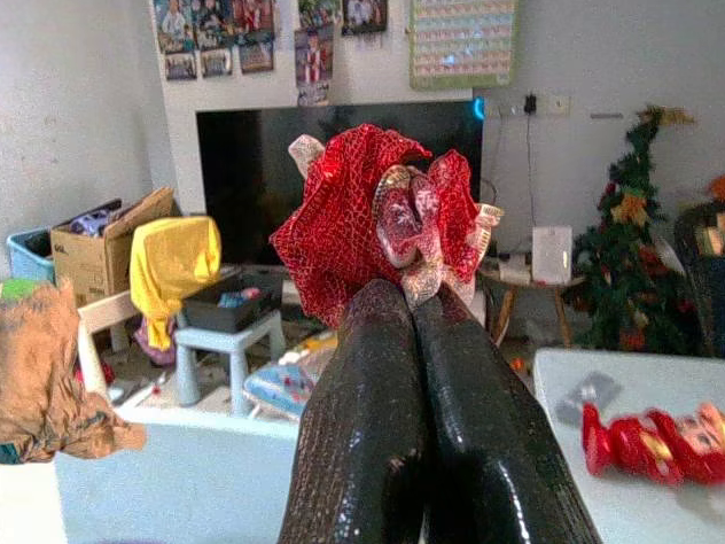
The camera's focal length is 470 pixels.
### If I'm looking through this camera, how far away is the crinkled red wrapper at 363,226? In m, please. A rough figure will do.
around 0.10 m

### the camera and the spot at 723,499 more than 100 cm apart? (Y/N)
N

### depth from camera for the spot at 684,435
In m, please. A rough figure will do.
around 0.58 m

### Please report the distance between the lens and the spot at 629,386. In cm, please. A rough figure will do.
around 82 cm

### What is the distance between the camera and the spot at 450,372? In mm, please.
around 64 mm

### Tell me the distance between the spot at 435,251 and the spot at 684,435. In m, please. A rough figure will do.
around 0.65 m

